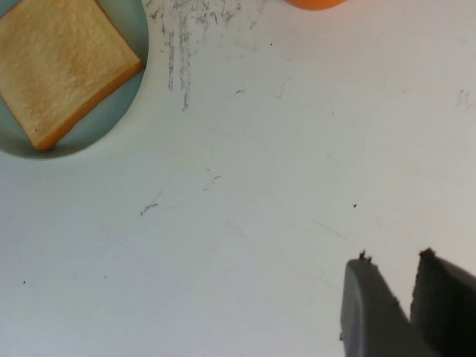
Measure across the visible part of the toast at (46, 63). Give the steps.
Real size ≈ 11.6 cm
Endpoints: (4, 100), (105, 14)
Size in pixels = √((105 - 4)² + (100 - 14)²) = 133 px
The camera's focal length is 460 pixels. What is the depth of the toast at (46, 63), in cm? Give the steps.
Depth = focal length × real size / size in pixels = 460 × 11.6 / 133 = 40.1 cm
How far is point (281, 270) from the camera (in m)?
0.36
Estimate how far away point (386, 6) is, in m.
0.35
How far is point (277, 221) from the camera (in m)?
0.36
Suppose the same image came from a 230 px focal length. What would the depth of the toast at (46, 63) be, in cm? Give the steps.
Depth = focal length × real size / size in pixels = 230 × 11.6 / 133 = 20.1 cm
